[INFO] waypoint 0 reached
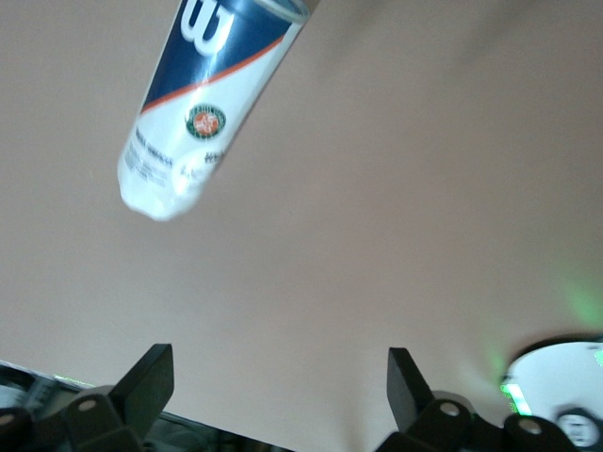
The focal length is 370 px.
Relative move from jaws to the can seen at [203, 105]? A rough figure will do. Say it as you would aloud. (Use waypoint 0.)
Left by fifty-nine millimetres; up by one hundred forty millimetres; forward by ninety-nine millimetres

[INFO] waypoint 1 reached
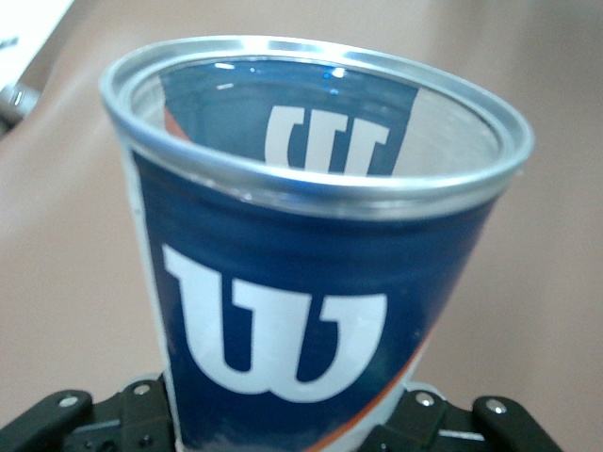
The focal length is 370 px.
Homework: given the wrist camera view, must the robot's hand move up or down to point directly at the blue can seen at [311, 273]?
Up

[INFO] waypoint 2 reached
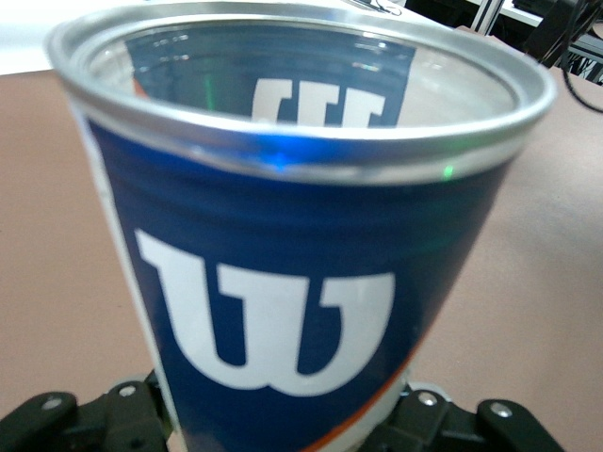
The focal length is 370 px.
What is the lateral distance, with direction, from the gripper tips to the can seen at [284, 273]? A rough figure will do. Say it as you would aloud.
Right by seven millimetres

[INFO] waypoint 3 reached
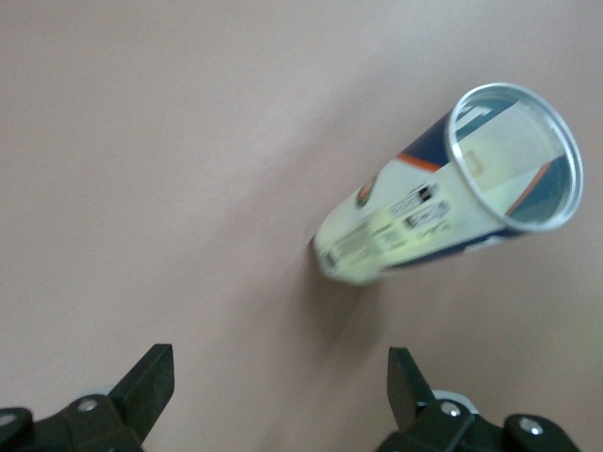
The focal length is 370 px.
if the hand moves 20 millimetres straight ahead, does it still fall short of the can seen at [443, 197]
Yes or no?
Yes

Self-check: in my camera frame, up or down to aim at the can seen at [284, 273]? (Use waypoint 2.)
Up

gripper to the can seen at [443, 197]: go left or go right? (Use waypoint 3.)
Right

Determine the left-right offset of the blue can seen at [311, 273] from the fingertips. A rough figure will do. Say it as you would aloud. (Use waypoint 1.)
Right by twelve millimetres

